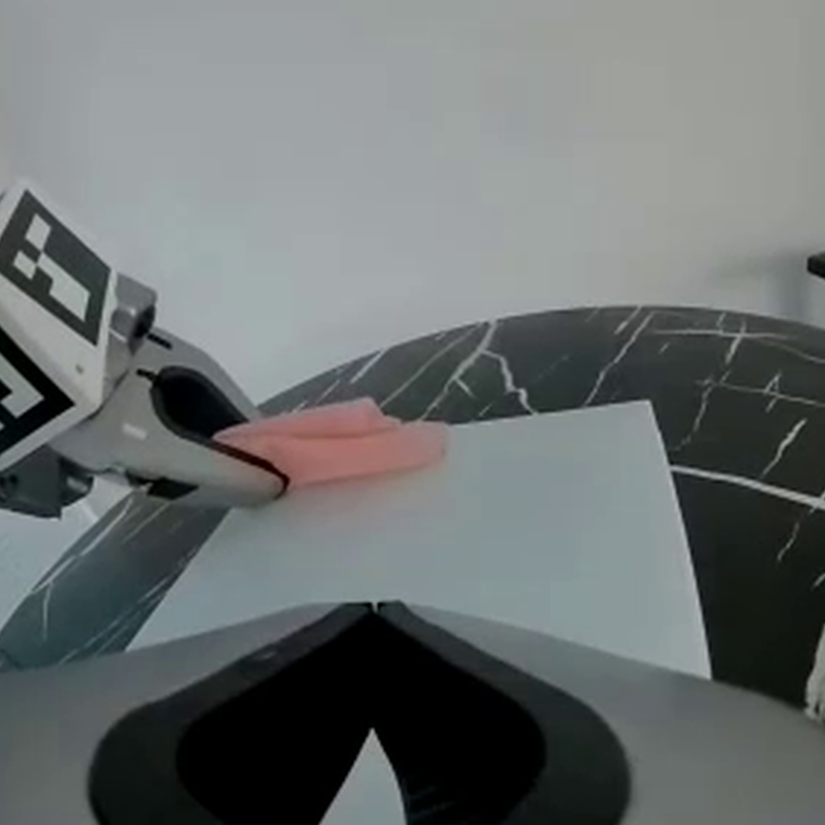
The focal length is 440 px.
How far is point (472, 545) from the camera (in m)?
0.176
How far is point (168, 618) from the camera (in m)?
0.198
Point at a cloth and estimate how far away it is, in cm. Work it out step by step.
Position in the image: (346, 443)
Edges: (328, 405), (340, 480)
Size in the image = √((340 - 328)² + (480 - 405)²) = 76 px
Physical size ≈ 4.3 cm
Distance = focal length · physical size / size in the image = 440 · 4.3 / 76 = 24.9 cm
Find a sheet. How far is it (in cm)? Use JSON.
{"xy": [478, 522], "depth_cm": 18.7}
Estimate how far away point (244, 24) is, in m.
0.601
